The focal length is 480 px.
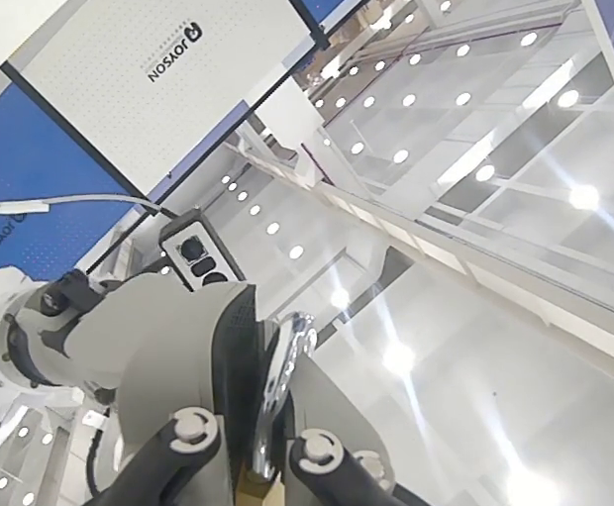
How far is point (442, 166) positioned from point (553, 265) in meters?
1.531

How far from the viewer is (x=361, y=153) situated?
250.18 inches

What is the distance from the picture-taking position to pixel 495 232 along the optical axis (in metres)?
5.145

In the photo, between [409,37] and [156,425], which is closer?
[156,425]

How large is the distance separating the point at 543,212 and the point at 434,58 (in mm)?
2349

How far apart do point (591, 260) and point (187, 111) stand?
12.495 feet

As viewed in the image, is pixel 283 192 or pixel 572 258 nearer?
pixel 572 258

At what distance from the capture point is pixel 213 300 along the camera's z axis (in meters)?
0.120

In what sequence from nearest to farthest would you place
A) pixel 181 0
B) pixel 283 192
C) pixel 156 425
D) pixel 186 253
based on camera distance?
pixel 156 425
pixel 186 253
pixel 181 0
pixel 283 192

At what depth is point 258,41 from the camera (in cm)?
295.4

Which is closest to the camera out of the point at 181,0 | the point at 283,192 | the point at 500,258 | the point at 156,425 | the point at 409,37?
the point at 156,425

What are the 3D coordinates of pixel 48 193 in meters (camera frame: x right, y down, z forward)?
(-1.597, -0.376, 2.873)

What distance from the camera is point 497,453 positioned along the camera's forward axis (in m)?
4.687

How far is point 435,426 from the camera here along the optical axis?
5.015m

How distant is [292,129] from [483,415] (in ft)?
11.843

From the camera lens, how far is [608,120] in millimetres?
4370

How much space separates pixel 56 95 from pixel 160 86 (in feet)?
1.953

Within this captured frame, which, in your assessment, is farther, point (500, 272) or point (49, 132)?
point (500, 272)

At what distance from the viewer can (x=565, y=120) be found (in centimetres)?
479.2

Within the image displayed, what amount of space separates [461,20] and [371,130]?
1.487 meters

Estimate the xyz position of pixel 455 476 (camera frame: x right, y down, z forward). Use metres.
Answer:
(1.528, 2.268, 4.647)

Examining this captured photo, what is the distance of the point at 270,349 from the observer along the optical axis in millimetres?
120

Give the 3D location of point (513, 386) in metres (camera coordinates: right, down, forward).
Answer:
(2.202, 1.416, 5.038)
